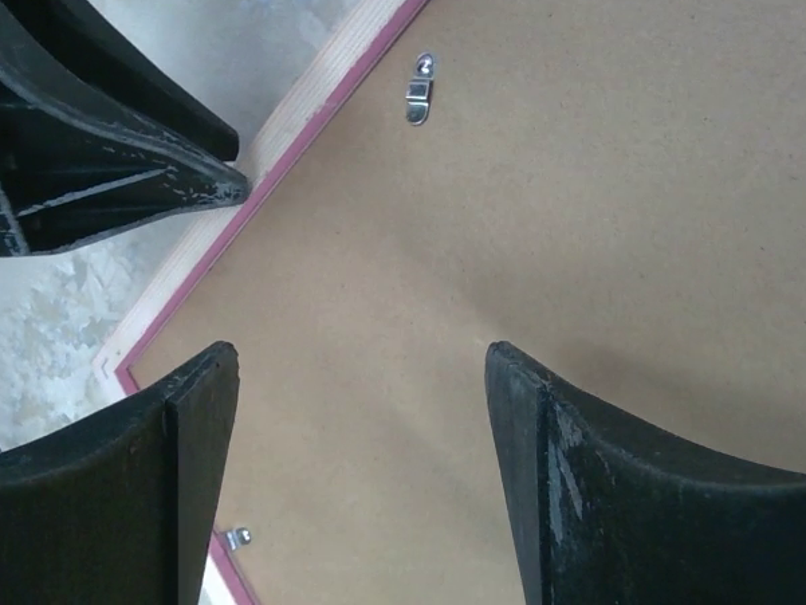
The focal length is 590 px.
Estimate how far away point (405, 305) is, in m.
0.214
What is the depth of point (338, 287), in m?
0.228
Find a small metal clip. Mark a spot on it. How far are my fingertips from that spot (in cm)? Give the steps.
Where the fingertips would meet: pixel (361, 352), depth ~ 15.0 cm
Small metal clip: pixel (417, 98), depth ~ 20.0 cm
Ahead = object depth - fingertip depth = 20.0 - 15.0 = 5.0 cm
Right of the fingertips ~ 1.9 cm
Down from the fingertips ~ -8.2 cm
Straight-line distance = sqrt(ahead**2 + right**2 + down**2) = sqrt(5.0**2 + 1.9**2 + (-8.2)**2) = 9.8 cm
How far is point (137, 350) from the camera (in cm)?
29.0
